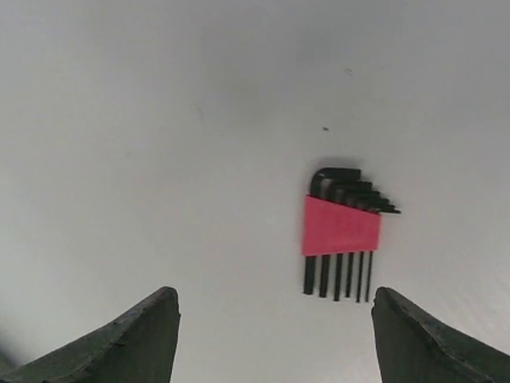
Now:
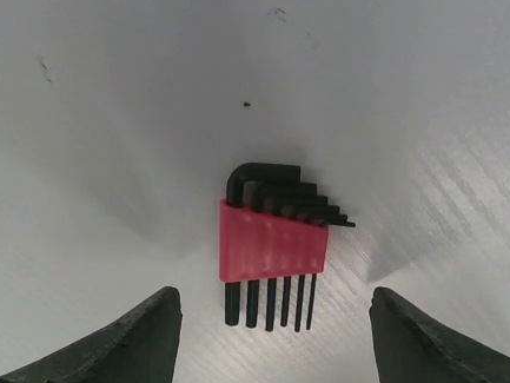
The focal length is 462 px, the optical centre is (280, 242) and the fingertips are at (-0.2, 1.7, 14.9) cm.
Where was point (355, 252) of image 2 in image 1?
[403, 234]
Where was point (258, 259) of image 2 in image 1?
[329, 238]
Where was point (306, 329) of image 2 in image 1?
[365, 300]
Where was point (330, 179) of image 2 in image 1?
[381, 179]
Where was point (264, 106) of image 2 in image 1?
[336, 129]
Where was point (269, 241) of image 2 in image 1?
[338, 224]
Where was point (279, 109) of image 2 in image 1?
[347, 130]
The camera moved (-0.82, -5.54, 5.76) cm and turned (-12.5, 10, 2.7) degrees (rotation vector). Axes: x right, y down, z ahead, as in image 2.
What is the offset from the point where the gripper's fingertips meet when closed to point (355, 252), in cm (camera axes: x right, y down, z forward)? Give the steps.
In image 1: (403, 234)
Lens distortion: small
Without the rotation = (403, 234) rotated by (12.5, -10, -2.7) degrees = (319, 129)
Disparity in y = 129 − 252 = -123 px
Pixels from centre = 129 − 242 = -113 px
Depth = (focal length × move down − pixels from centre × move ahead) ÷ disparity = (462 × (-5.54) − (-113) × 5.76) ÷ (-123) = (-2559.48 − (-650.88)) ÷ (-123) = -1908.6 ÷ (-123) = 15.5 cm
Right of the camera = (x − centre x) × depth ÷ focal length = (355 − 280) × 15.5 ÷ 462 = 2.5 cm
Down from the camera = (y − centre y) × depth ÷ focal length = (252 − 242) × 15.5 ÷ 462 = 0.3 cm
Offset = (right, down, depth) − fingertips = (2.5, 0.3, 15.5) − (-0.2, 1.7, 14.9) = (2.7, -1.4, 0.6) cm
If I closed now, would that point be between the fingertips? maybe
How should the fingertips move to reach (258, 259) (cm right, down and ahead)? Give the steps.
In image 1: (329, 238)
Lens distortion: small
Without the rotation = (329, 238) rotated by (12.5, -10, -2.7) degrees = (245, 135)
Disparity in y = 135 − 259 = -124 px
Pixels from centre = 135 − 242 = -107 px
Depth = (focal length × move down − pixels from centre × move ahead) ÷ disparity = (462 × (-5.54) − (-107) × 5.76) ÷ (-124) = (-2559.48 − (-616.32)) ÷ (-124) = -1943.16 ÷ (-124) = 15.7 cm
Right of the camera = (x − centre x) × depth ÷ focal length = (258 − 280) × 15.7 ÷ 462 = -0.7 cm
Down from the camera = (y − centre y) × depth ÷ focal length = (259 − 242) × 15.7 ÷ 462 = 0.6 cm
Offset = (right, down, depth) − fingertips = (-0.7, 0.6, 15.7) − (-0.2, 1.7, 14.9) = (-0.5, -1.1, 0.8) cm
If I closed now, would that point be between the fingertips? maybe
